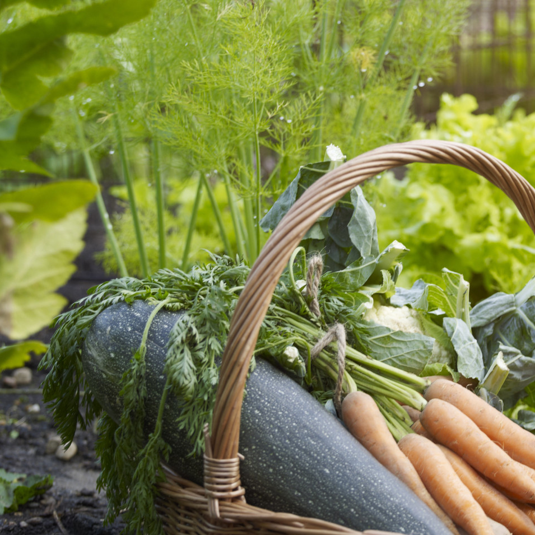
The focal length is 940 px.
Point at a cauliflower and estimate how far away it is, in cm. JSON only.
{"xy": [409, 326], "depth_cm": 80.2}
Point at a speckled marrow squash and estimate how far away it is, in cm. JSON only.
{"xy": [267, 433], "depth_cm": 66.7}
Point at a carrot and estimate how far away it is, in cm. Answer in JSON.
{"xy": [521, 442], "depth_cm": 76.3}
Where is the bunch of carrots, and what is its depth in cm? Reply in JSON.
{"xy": [473, 464], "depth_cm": 75.6}
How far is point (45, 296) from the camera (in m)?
0.523
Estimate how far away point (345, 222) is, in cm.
81.0
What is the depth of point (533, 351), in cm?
82.8
